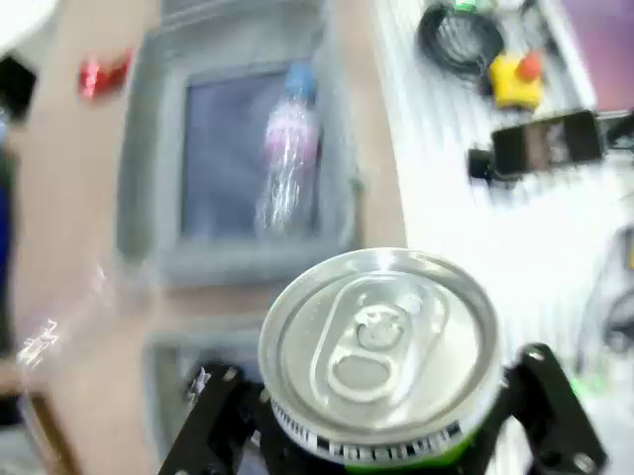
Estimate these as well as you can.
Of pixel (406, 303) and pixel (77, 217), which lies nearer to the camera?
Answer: Pixel (406, 303).
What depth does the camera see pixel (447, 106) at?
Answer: 53.0 cm.
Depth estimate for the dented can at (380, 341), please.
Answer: 9.4 cm.
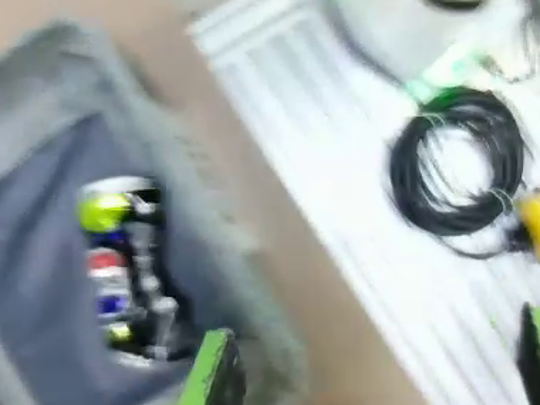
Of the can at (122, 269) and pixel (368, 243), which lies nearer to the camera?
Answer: The can at (122, 269).
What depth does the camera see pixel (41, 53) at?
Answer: 31.6 cm.
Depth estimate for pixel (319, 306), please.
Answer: 37.0 cm.
